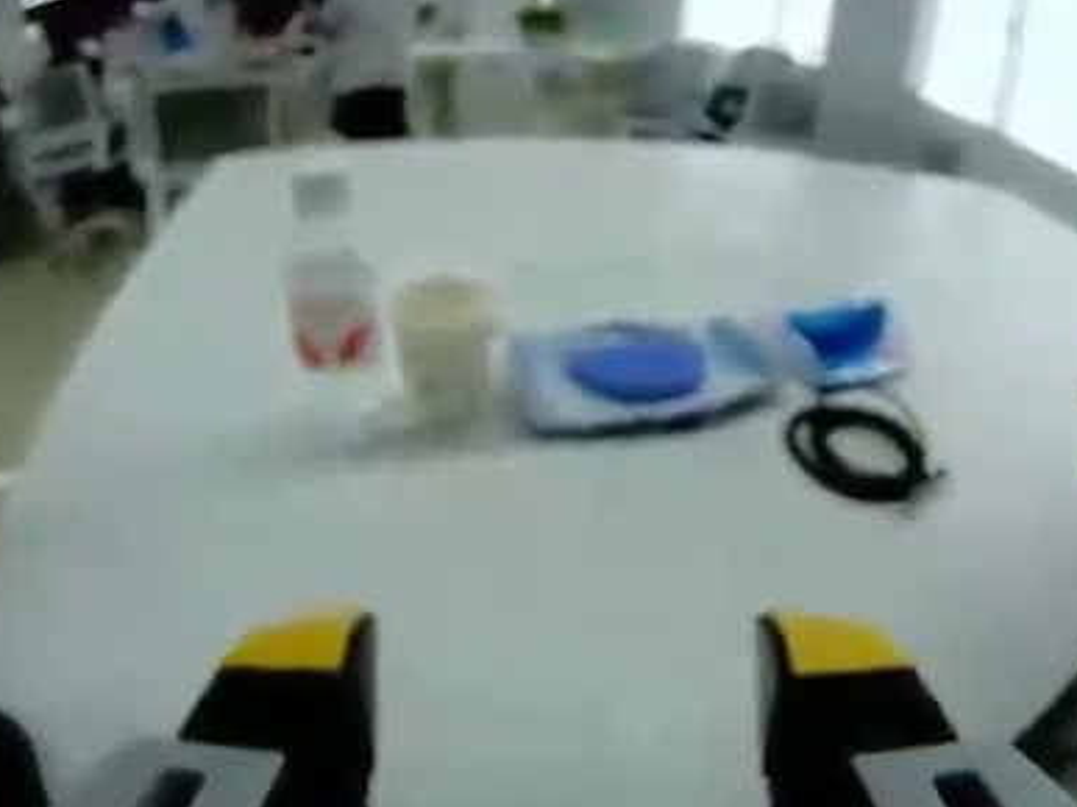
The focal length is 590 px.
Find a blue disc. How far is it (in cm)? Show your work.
Location: (627, 363)
Endpoints: (566, 364), (705, 364)
Apparent span = 705 − 566 = 139 px
True span ≈ 11.0 cm
Distance = focal length × true span ÷ apparent span = 590 × 11.0 ÷ 139 = 46.7 cm
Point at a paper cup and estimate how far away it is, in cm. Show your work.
Location: (446, 318)
Endpoints: (445, 276), (445, 424)
Apparent span = 424 − 276 = 148 px
True span ≈ 9.7 cm
Distance = focal length × true span ÷ apparent span = 590 × 9.7 ÷ 148 = 38.7 cm
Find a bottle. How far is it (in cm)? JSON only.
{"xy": [329, 285], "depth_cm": 30.5}
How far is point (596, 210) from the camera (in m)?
0.774
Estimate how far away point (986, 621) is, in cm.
27.1
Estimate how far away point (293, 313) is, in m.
0.310
